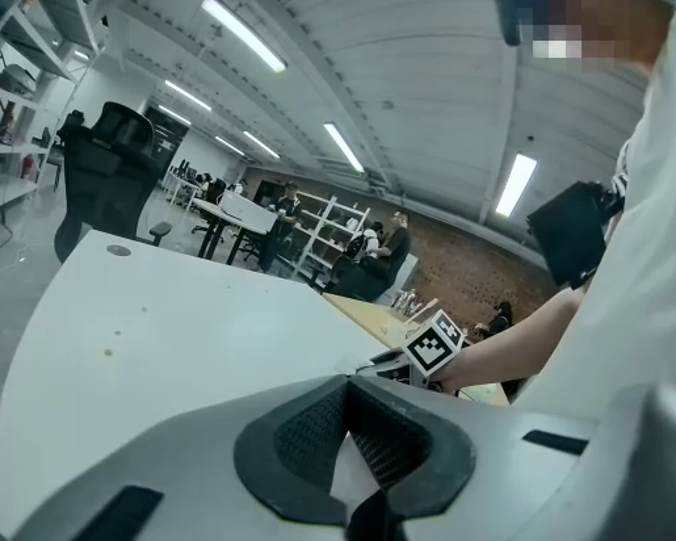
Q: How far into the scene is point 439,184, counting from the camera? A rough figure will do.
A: 318 centimeters
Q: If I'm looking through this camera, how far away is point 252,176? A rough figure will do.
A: 539 centimeters
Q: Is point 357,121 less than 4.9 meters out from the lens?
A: yep
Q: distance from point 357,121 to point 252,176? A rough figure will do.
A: 408 centimeters
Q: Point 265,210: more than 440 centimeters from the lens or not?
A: nope
